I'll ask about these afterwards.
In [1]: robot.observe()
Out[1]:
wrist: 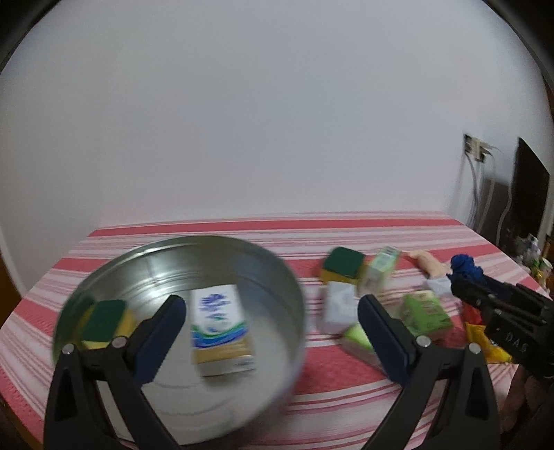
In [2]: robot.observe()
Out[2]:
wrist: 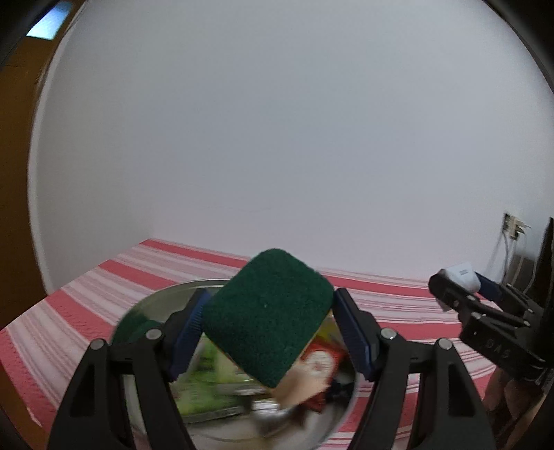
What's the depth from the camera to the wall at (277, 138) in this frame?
About 494 millimetres
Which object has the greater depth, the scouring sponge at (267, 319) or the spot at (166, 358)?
The scouring sponge at (267, 319)
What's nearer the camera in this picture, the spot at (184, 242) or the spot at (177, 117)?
The spot at (177, 117)
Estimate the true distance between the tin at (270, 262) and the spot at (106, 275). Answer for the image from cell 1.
About 229 millimetres
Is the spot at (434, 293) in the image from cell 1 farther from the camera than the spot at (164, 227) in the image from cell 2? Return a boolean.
False
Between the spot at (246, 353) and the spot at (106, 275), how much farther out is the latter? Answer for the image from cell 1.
About 63 millimetres
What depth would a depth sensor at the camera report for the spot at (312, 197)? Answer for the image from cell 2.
About 534 millimetres
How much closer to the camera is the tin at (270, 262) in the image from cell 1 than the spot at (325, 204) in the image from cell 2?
297 millimetres
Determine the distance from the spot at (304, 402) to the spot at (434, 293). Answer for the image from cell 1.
About 232 millimetres
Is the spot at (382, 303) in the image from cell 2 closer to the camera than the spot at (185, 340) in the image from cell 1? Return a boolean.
False
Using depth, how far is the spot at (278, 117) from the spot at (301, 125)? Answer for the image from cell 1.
About 60 millimetres
